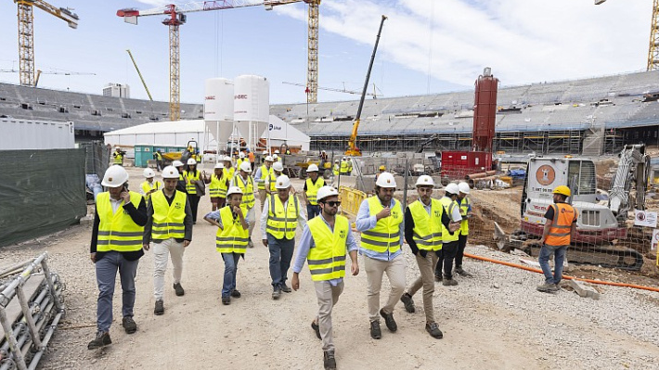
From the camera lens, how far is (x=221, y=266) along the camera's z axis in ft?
25.2

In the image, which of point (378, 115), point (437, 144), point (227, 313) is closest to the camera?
point (227, 313)

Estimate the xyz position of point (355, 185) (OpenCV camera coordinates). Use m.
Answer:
(1.17, 0.00, 18.88)

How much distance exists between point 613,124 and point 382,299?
39.4 m

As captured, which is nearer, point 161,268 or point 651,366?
point 651,366

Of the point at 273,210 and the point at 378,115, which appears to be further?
the point at 378,115

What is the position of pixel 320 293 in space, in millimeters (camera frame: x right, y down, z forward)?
(-87, 1084, 4141)

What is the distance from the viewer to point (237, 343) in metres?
4.62

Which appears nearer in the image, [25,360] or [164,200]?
[25,360]

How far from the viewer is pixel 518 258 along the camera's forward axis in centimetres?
878

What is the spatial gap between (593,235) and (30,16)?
3892 inches

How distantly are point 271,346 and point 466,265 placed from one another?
4835 mm

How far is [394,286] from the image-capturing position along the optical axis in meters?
4.66

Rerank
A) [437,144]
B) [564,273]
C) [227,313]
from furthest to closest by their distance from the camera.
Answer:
[437,144]
[564,273]
[227,313]

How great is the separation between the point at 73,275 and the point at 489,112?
26.1m

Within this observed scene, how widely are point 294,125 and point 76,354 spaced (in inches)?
2477

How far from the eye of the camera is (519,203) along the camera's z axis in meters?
17.3

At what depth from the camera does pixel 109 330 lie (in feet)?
15.4

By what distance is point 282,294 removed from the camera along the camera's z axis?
6.15m

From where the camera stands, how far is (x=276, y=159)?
15.7m

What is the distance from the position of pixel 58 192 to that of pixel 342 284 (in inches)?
347

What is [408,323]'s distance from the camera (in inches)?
204

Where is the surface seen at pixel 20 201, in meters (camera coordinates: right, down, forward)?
(-6.48, 0.35, 8.90)
